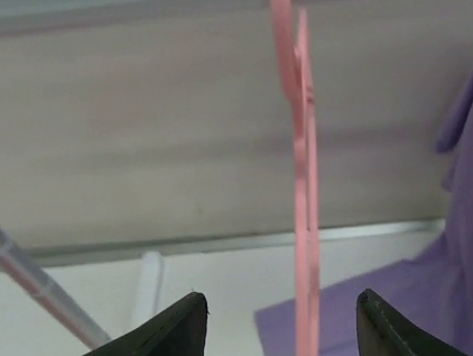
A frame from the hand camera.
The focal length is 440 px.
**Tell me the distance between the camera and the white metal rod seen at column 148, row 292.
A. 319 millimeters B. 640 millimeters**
B

